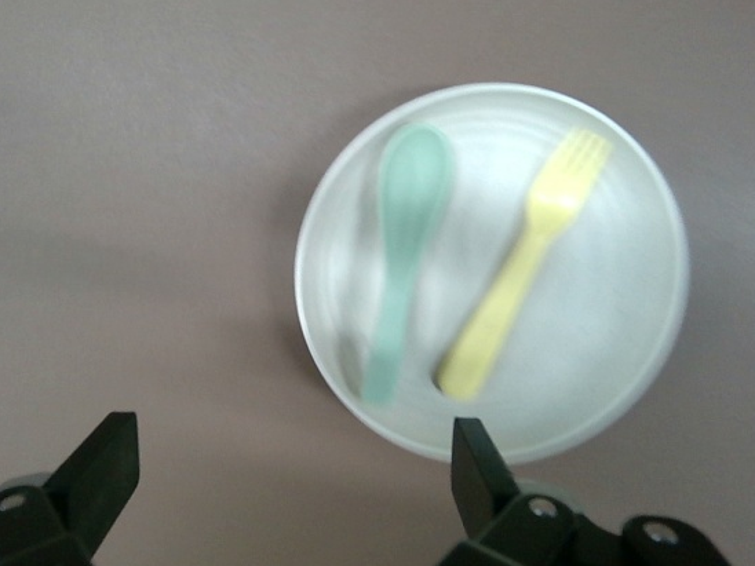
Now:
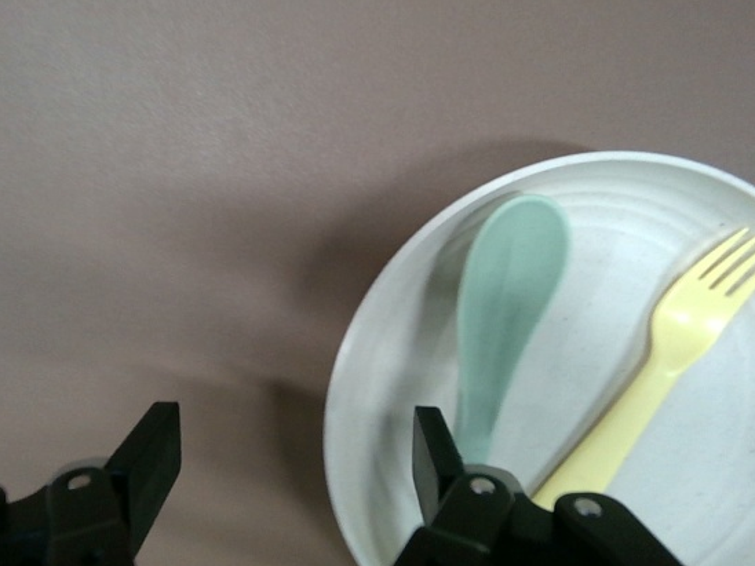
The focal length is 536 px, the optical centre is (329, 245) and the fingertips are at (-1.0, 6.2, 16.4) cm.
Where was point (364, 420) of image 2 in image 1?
[327, 299]
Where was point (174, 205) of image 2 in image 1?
[183, 166]
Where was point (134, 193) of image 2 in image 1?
[156, 160]
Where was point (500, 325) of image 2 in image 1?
[411, 218]
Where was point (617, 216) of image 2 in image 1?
[490, 132]
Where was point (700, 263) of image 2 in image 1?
[553, 157]
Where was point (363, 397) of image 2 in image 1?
[324, 283]
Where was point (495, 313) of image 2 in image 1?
[404, 213]
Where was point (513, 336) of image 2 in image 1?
[422, 225]
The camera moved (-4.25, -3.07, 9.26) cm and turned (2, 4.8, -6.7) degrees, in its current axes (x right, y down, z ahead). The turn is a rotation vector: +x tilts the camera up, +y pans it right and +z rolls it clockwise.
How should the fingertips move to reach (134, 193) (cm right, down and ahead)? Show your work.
Match in image 1: (156, 160)
Lens distortion: small
Without the rotation = (156, 160) rotated by (-2, -4.8, 6.7) degrees = (117, 154)
Shift in y = 154 - 193 = -39 px
Pixels from centre = 154 - 245 = -91 px
Depth = (focal length · move down - pixels from centre · move ahead) / shift = (536 · (-3.07) - (-91) · 9.26) / (-39) = (-1645.52 - (-842.66)) / (-39) = -802.86 / (-39) = 20.6 cm
Right of the camera = (x - centre x) · depth / focal length = (134 - 329) · 20.6 / 536 = -7.5 cm
Down from the camera = (y - centre y) · depth / focal length = (193 - 245) · 20.6 / 536 = -2.0 cm
Offset = (right, down, depth) - fingertips = (-7.5, -2.0, 20.6) - (-1.0, 6.2, 16.4) = (-6.5, -8.2, 4.2) cm
Between the fingers? no
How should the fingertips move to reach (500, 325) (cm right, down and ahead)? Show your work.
Match in image 1: (411, 218)
Lens distortion: small
Without the rotation = (411, 218) rotated by (-2, -4.8, 6.7) degrees = (367, 244)
Shift in x = 367 - 500 = -133 px
Pixels from centre = 367 - 329 = 38 px
Depth = (focal length · move right - pixels from centre · move ahead) / shift = (536 · (-4.25) - 38 · 9.26) / (-133) = (-2278 - 351.88) / (-133) = -2629.88 / (-133) = 19.8 cm
Right of the camera = (x - centre x) · depth / focal length = (500 - 329) · 19.8 / 536 = 6.3 cm
Down from the camera = (y - centre y) · depth / focal length = (325 - 245) · 19.8 / 536 = 3.0 cm
Offset = (right, down, depth) - fingertips = (6.3, 3.0, 19.8) - (-1.0, 6.2, 16.4) = (7.3, -3.2, 3.4) cm
Between the fingers? no
